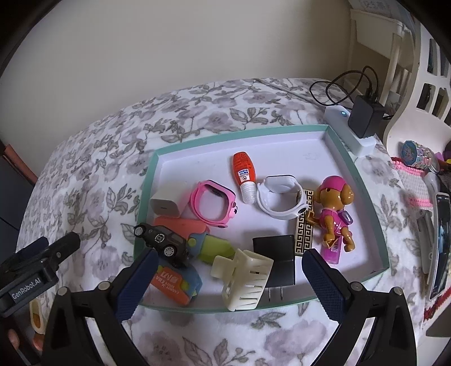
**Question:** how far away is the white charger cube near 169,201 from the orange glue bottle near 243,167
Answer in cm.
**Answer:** ~10.1 cm.

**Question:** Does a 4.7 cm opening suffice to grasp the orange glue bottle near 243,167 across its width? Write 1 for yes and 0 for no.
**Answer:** 1

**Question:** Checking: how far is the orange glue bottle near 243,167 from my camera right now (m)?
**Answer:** ~0.220 m.

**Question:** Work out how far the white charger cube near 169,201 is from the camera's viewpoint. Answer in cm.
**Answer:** ~19.0 cm.

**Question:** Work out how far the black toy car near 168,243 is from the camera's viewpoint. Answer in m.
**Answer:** ~0.155 m.

